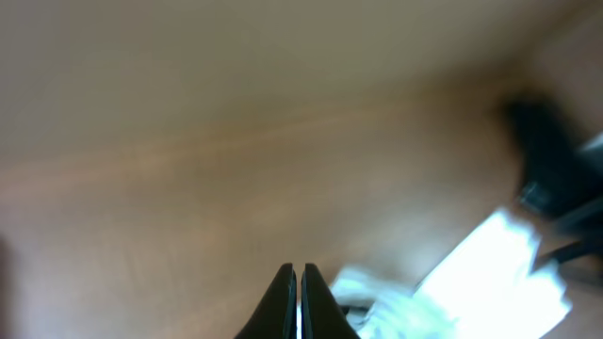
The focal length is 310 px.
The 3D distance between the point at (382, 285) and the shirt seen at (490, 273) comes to 0.180 meters.
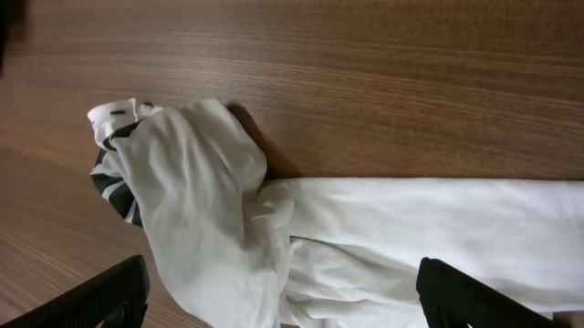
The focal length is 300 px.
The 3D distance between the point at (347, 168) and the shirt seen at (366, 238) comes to 0.060 meters.
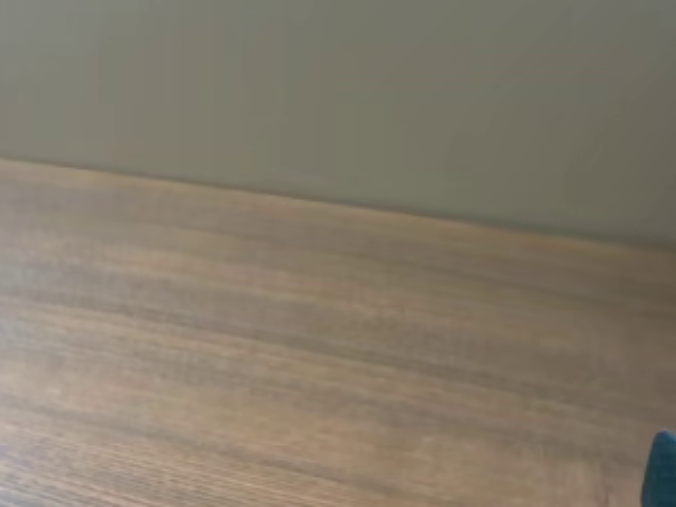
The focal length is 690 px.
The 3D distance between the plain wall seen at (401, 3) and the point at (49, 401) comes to 0.390 meters.
